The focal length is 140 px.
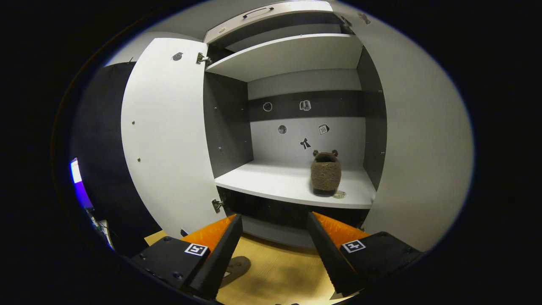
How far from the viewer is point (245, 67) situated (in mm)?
394

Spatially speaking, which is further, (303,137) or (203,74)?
(303,137)

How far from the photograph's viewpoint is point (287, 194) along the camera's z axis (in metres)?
0.33

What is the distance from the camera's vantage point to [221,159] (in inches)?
18.32

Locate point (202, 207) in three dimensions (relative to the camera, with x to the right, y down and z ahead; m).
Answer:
(-0.229, 0.190, 0.364)

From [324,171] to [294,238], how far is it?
252 millimetres

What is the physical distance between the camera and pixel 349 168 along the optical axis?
44.0cm

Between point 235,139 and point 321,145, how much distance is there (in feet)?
1.14

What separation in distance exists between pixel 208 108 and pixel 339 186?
490mm

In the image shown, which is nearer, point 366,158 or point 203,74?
point 203,74

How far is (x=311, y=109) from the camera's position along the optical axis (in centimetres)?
48.9

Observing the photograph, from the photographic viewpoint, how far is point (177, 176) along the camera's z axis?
29.8cm

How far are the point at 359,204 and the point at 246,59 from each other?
22.49 inches

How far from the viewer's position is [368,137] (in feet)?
1.26

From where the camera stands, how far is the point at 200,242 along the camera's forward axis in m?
0.08

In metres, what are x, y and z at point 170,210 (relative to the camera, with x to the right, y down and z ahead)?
(-0.283, 0.171, 0.262)

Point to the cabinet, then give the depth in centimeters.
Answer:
(292, 178), 42.1 centimeters
